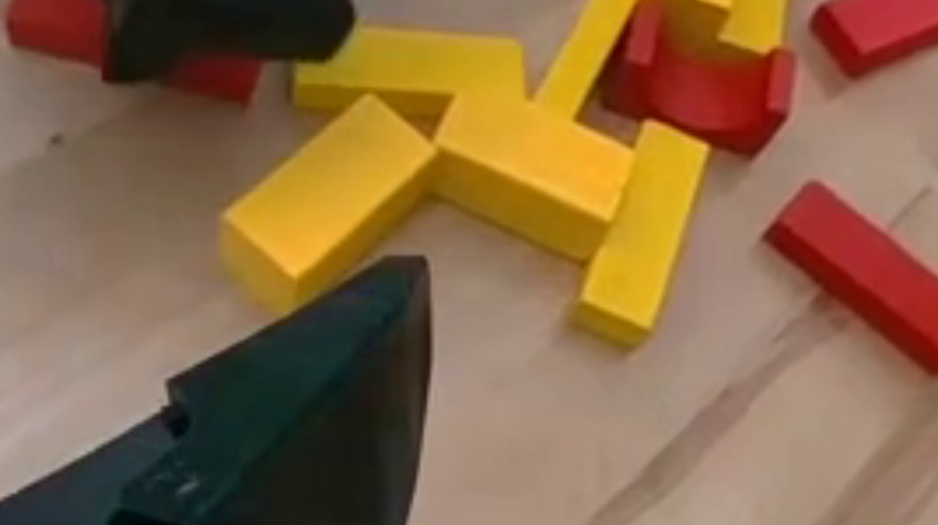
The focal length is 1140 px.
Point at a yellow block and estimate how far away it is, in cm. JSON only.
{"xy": [316, 215], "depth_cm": 32.1}
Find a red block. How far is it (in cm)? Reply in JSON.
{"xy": [932, 5], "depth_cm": 46.0}
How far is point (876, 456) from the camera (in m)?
0.36
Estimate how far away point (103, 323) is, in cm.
31.6
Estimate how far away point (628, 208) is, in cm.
36.7
